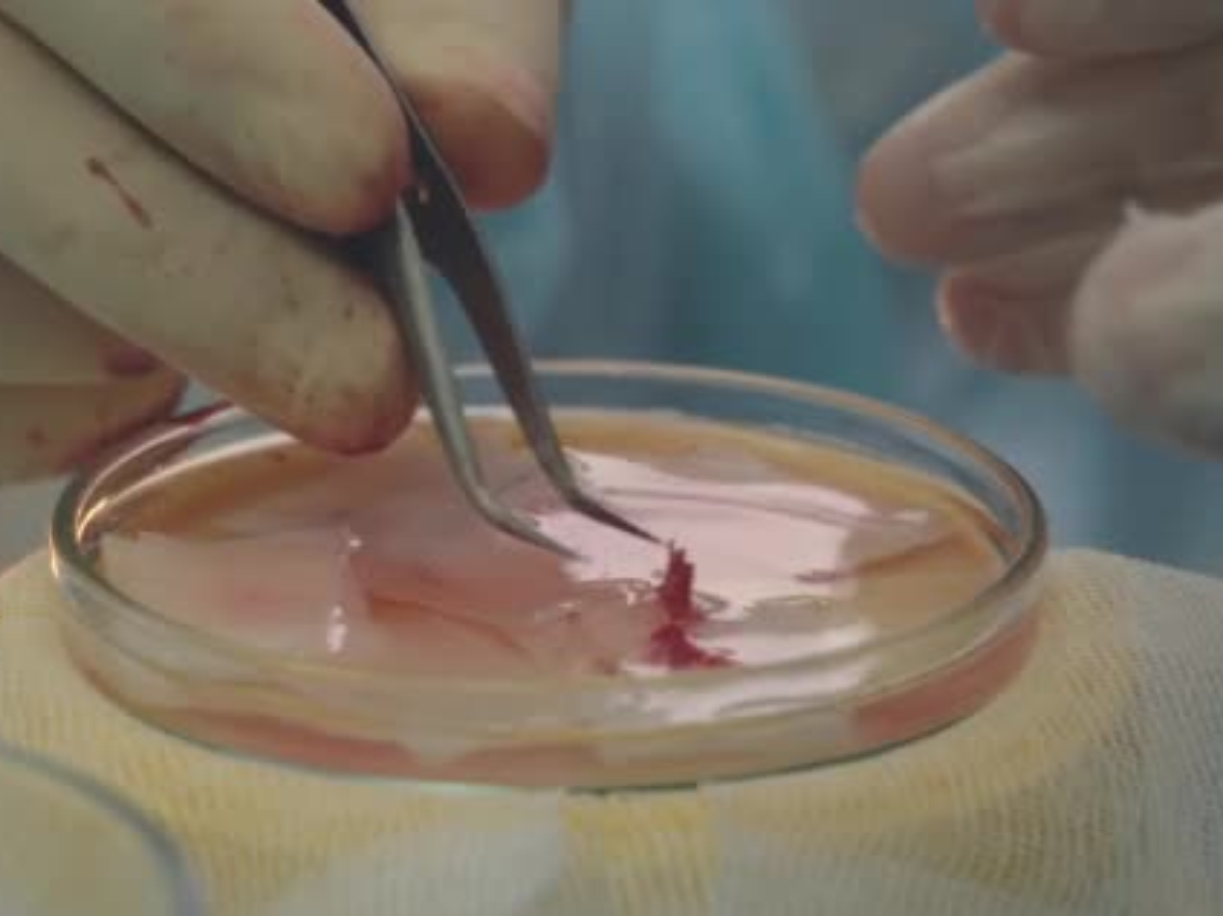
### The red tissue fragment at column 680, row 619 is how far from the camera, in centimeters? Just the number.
32.5

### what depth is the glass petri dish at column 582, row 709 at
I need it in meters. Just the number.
0.292

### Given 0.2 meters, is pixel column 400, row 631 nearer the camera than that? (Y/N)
N

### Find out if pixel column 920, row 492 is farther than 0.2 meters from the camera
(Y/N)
Y

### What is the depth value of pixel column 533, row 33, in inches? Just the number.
14.7

